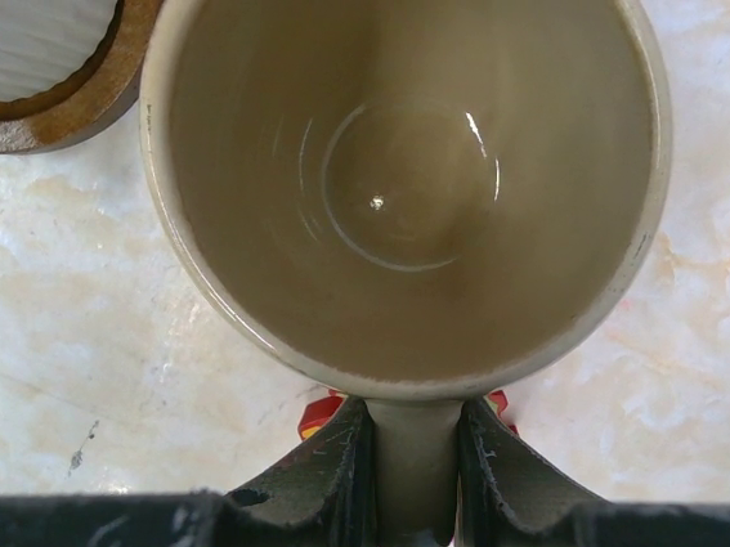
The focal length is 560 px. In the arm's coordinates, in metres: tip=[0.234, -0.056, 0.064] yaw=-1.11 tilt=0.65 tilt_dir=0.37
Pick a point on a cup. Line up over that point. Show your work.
Cup: pixel (406, 148)
Where the gripper would land: (420, 389)
Error right in the picture ≈ -0.003 m
Error up in the picture ≈ 0.064 m
Picture right, in the arm's axes = (cos(yaw), sin(yaw)) = (cos(-1.11), sin(-1.11)) = (0.445, -0.896)
Picture up, in the arm's axes = (-sin(yaw), cos(yaw)) = (0.896, 0.445)
Move = error right × picture right + error up × picture up = -0.003 × (0.445, -0.896) + 0.064 × (0.896, 0.445) = (0.056, 0.031) m
New position = tip + move = (0.234, -0.056) + (0.056, 0.031) = (0.290, -0.025) m
Distance to move = √(0.056² + 0.031²) = 0.064 m
Already lined up (within 0.02 m)? 0.064 ≥ 0.02, so no
